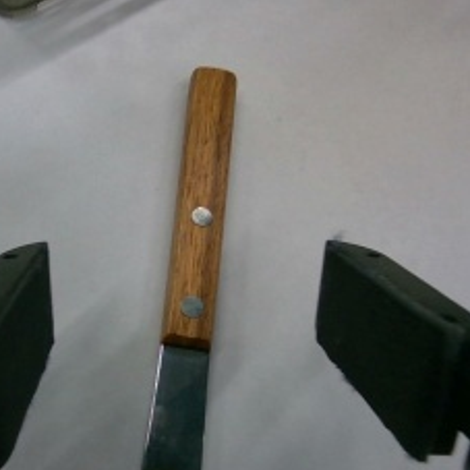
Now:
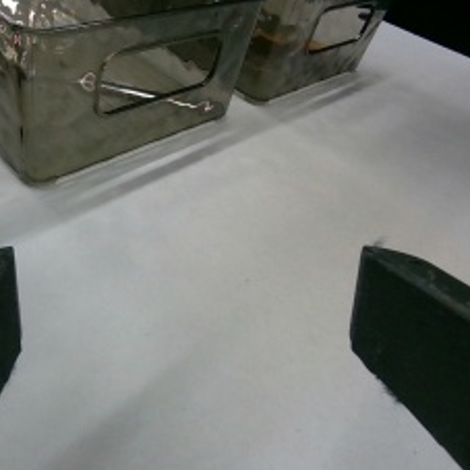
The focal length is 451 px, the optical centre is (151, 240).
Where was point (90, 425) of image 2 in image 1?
[93, 297]
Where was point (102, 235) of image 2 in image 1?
[98, 73]
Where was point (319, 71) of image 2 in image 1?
out of view
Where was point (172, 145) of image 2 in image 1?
out of view
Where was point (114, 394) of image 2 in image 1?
[120, 261]
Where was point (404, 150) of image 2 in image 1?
out of view
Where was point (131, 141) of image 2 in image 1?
out of view
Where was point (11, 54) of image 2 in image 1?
out of view
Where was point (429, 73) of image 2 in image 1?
out of view
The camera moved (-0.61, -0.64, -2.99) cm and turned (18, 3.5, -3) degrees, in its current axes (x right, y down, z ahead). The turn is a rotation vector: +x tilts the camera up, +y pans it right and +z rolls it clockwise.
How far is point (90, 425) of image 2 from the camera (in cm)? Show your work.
Match in image 1: (93, 297)
Lens distortion: small
With the camera's turn undone = (93, 297) rotated by (-18, -3.5, 3) degrees = (50, 449)
Parallax in x = 50 - 90 = -40 px
Pixels from centre = 50 - 151 = -101 px
Depth = (focal length * move right - pixels from centre * move ahead) / parallax = (451 * (-0.61) - (-101) * (-2.99)) / (-40) = (-275.11 - 301.99) / (-40) = -577.1 / (-40) = 14.4 cm
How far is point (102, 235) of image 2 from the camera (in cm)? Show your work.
Match in image 1: (98, 73)
Lens distortion: small
With the camera's turn undone = (98, 73) rotated by (-18, -3.5, 3) degrees = (79, 218)
Parallax in x = 79 - 102 = -23 px
Pixels from centre = 79 - 151 = -72 px
Depth = (focal length * move right - pixels from centre * move ahead) / parallax = (451 * (-0.61) - (-72) * (-2.99)) / (-23) = (-275.11 - 215.28) / (-23) = -490.39 / (-23) = 21.3 cm
